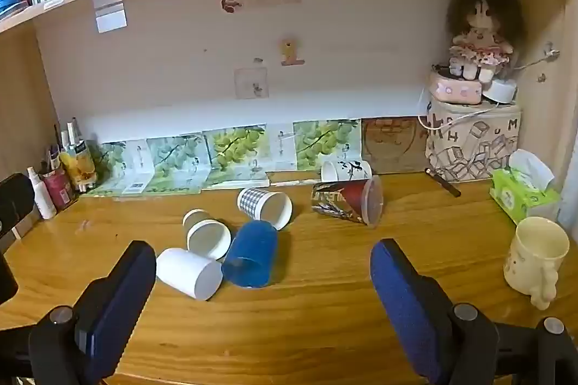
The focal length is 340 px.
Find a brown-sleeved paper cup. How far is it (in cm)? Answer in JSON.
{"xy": [357, 201], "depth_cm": 52.3}
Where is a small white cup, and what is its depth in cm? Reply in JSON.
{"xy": [257, 203], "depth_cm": 55.8}
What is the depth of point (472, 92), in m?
0.566
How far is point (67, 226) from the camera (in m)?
0.658
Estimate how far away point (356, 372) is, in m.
0.316
